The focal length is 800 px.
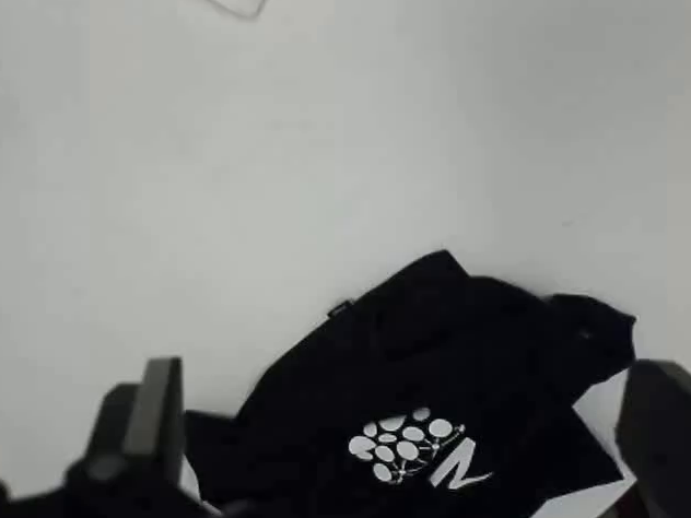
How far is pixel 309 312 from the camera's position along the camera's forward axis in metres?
0.718

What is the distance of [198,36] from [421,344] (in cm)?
31.8

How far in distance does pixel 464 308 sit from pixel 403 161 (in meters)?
0.137

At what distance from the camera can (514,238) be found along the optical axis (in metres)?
0.671

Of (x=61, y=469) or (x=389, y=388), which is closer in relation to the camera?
(x=389, y=388)

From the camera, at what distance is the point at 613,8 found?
0.589m

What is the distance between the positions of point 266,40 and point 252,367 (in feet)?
0.992

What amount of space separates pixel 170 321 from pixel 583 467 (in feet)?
1.295

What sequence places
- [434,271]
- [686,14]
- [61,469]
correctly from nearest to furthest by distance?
1. [686,14]
2. [434,271]
3. [61,469]

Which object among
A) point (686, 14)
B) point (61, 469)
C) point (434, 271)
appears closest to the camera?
point (686, 14)

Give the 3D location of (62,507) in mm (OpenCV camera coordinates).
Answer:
(-40, 35, 108)

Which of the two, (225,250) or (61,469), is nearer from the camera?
(225,250)

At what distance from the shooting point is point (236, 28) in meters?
0.615

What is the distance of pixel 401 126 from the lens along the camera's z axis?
637 mm

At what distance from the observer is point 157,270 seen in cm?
71.5

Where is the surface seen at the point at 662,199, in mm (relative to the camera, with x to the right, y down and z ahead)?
(237, -44, 645)

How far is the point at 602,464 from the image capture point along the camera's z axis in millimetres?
731

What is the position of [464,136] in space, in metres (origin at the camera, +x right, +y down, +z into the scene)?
(0.089, -0.094, 0.637)

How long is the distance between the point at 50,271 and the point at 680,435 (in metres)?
0.670

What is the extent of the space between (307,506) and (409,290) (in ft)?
0.867

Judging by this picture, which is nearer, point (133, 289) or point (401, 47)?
point (401, 47)

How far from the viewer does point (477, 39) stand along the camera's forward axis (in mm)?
606

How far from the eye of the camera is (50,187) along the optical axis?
2.261 ft
